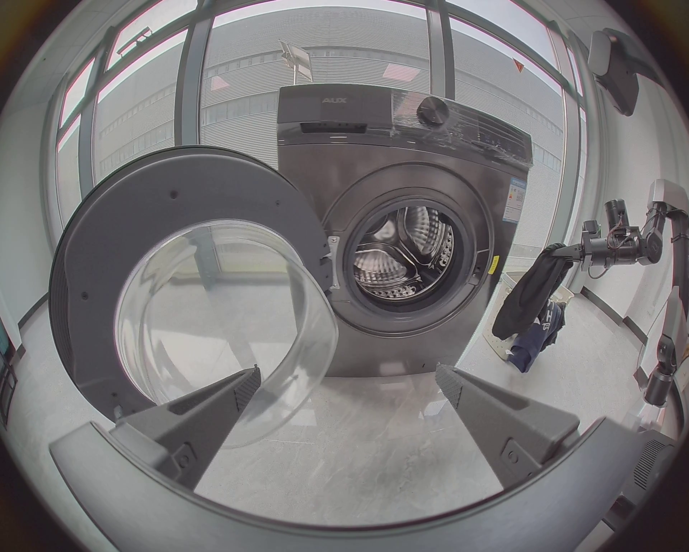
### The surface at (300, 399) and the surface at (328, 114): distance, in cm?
47.6 cm.

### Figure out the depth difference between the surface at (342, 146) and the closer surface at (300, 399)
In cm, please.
5.3 cm.

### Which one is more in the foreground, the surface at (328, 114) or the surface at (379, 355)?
The surface at (328, 114).

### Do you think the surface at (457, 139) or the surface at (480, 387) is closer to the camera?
The surface at (480, 387).

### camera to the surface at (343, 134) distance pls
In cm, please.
29.0 cm.

